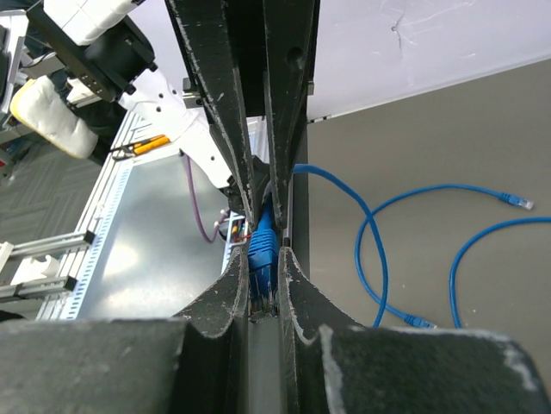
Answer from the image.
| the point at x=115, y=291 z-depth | 0.702 meters |
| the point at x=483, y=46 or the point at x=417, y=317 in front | The point at x=417, y=317 |
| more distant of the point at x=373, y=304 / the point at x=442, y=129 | The point at x=442, y=129 |
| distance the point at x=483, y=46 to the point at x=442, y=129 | 0.220 meters |
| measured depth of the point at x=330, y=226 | 0.599 meters |
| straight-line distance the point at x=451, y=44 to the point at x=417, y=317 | 0.553 meters |
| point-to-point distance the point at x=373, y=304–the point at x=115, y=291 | 0.522 meters |
